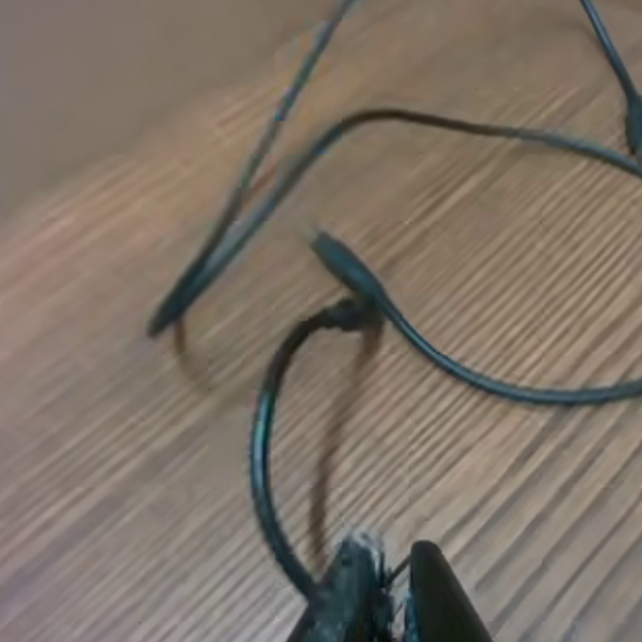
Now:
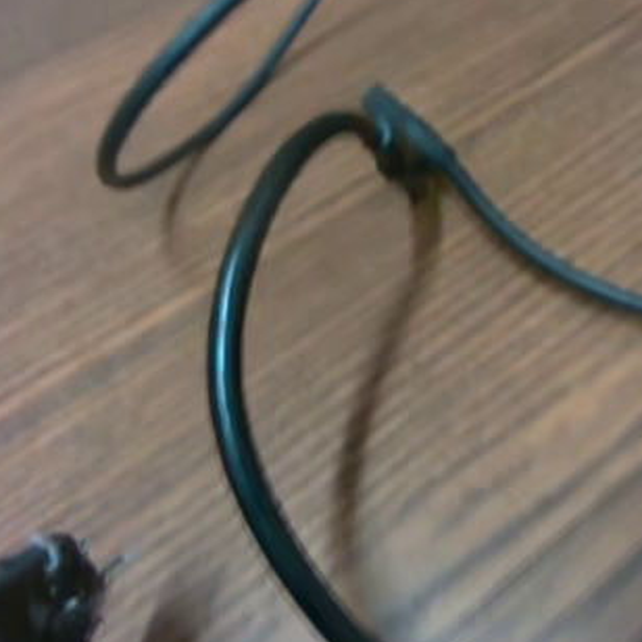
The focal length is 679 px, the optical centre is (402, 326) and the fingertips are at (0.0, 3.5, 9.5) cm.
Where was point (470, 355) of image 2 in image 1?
[408, 429]
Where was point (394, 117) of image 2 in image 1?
[341, 265]
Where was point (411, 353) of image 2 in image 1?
[371, 430]
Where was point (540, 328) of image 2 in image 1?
[450, 408]
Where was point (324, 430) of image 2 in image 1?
[307, 483]
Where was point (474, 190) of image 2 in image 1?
[398, 311]
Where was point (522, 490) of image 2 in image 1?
[448, 515]
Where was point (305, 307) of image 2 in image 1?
[296, 404]
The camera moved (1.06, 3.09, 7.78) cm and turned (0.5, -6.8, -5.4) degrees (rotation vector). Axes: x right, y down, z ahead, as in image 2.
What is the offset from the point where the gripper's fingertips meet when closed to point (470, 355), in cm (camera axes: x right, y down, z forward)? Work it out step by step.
Same point in image 1: (408, 429)
Lens distortion: small
Without the rotation = (408, 429) rotated by (-0.5, 6.8, 5.4) degrees = (479, 440)
Disparity in y = 440 − 355 = 85 px
Pixels from centre = 440 − 326 = 114 px
Depth = (focal length × move down − pixels from centre × move ahead) ÷ disparity = (679 × 3.09 − 114 × 7.78) ÷ 85 = (2098.11 − 886.92) ÷ 85 = 1211.19 ÷ 85 = 14.2 cm
Right of the camera = (x − centre x) × depth ÷ focal length = (470 − 402) × 14.2 ÷ 679 = 1.4 cm
Down from the camera = (y − centre y) × depth ÷ focal length = (355 − 326) × 14.2 ÷ 679 = 0.6 cm
Offset = (right, down, depth) − fingertips = (1.4, 0.6, 14.2) − (0.0, 3.5, 9.5) = (1.4, -2.9, 4.7) cm
Would closing now pinch that exact spot? no
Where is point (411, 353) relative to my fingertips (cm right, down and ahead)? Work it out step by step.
Same point in image 1: (371, 430)
Lens distortion: small
Without the rotation = (371, 430) rotated by (-0.5, 6.8, 5.4) degrees = (442, 437)
Disparity in y = 437 − 353 = 84 px
Pixels from centre = 437 − 326 = 111 px
Depth = (focal length × move down − pixels from centre × move ahead) ÷ disparity = (679 × 3.09 − 111 × 7.78) ÷ 84 = (2098.11 − 863.58) ÷ 84 = 1234.53 ÷ 84 = 14.7 cm
Right of the camera = (x − centre x) × depth ÷ focal length = (411 − 402) × 14.7 ÷ 679 = 0.2 cm
Down from the camera = (y − centre y) × depth ÷ focal length = (353 − 326) × 14.7 ÷ 679 = 0.6 cm
Offset = (right, down, depth) − fingertips = (0.2, 0.6, 14.7) − (0.0, 3.5, 9.5) = (0.2, -2.9, 5.2) cm
Would closing now pinch that exact spot? no
